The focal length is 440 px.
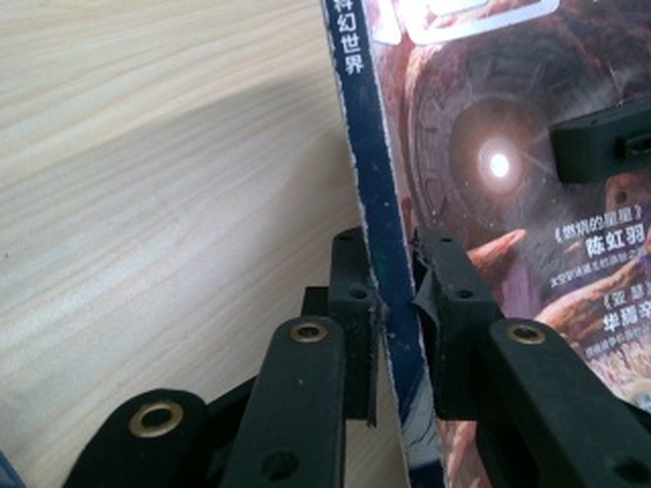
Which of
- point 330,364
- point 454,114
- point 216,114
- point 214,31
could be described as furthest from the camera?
point 214,31

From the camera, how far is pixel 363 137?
8.1cm

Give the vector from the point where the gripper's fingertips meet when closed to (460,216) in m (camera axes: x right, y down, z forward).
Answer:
(0.034, -0.018, 0.053)

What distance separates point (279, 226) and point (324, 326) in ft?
0.478

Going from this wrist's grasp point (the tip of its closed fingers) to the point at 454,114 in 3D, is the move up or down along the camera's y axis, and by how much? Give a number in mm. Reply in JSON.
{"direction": "up", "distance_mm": 56}

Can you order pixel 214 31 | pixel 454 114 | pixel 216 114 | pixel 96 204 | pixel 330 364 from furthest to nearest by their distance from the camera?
pixel 214 31, pixel 216 114, pixel 96 204, pixel 454 114, pixel 330 364

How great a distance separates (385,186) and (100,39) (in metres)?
0.247

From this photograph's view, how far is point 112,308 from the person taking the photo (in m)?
0.179

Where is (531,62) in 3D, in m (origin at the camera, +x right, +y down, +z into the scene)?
(0.080, -0.070, 0.164)

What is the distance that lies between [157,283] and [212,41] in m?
0.171

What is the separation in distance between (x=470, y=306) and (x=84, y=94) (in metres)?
0.234

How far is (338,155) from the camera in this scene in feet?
0.838

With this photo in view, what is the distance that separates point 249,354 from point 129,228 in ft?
0.254

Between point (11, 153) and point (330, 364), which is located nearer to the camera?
point (330, 364)

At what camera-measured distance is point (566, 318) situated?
0.177 meters

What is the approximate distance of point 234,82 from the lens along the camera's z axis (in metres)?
0.267

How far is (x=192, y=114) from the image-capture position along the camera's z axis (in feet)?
0.803

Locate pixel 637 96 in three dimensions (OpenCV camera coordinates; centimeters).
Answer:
(12.6, -6.0, 16.9)

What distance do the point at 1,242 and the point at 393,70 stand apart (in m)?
0.166

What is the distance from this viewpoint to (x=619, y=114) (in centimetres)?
15.8

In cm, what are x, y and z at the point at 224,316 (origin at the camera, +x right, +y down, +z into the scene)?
(-4.2, 3.0, 18.8)

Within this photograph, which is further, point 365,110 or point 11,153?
point 11,153

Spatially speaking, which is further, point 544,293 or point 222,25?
point 222,25

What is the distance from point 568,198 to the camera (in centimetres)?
17.2

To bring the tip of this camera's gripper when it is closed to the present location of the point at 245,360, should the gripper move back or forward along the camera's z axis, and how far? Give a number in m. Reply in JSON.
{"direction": "forward", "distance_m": 0.068}

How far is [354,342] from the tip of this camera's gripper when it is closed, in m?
0.035

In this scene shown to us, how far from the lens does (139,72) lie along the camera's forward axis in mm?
252
